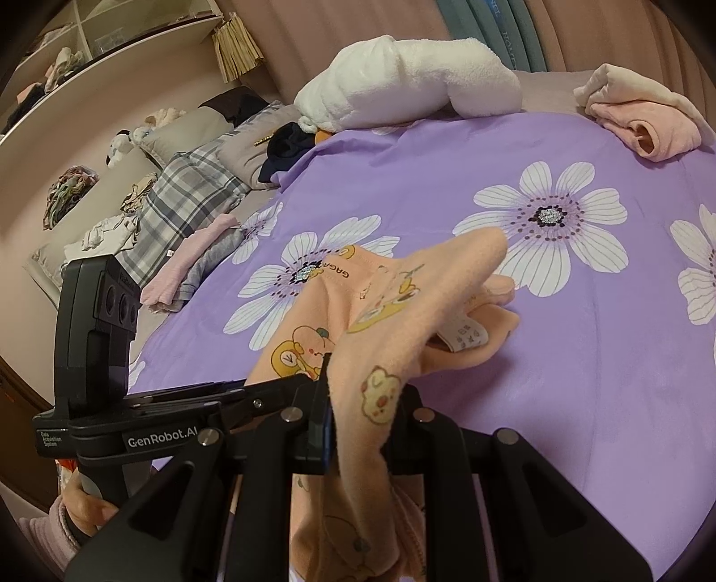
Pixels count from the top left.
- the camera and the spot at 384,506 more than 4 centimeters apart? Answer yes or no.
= Yes
